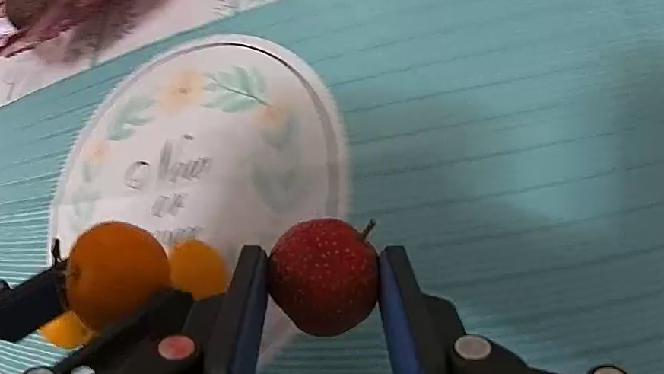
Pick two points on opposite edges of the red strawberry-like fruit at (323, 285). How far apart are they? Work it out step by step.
Physical size: about 3.1 cm
Endpoints: (323, 218), (323, 335)
Size in pixels = 335 - 218 = 117 px
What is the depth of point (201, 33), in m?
0.282
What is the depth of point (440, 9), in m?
0.221
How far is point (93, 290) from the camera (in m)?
0.126
